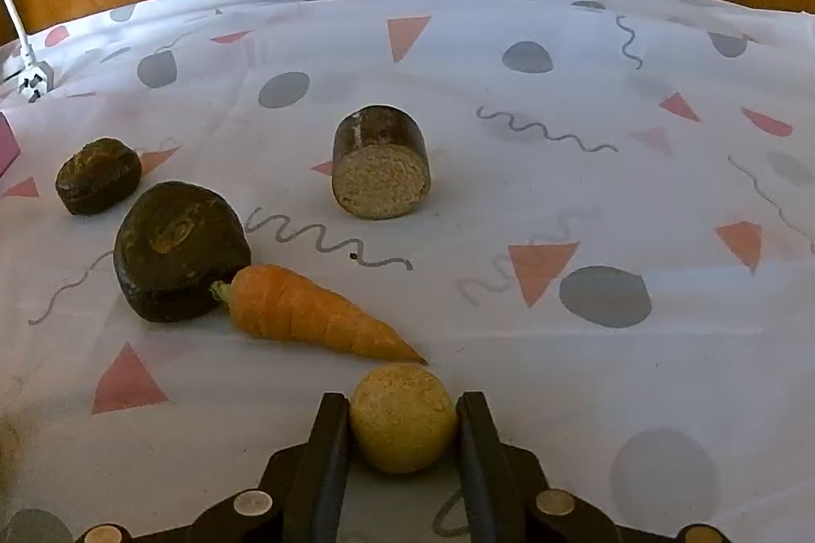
To protect a centred gripper from the carrot at 270,299, on which side should a bumper pad go, left or right? left
If a spotlight crossed the photo starting at the right edge, would it light the carrot at 270,299 after or before lighting the centre? after
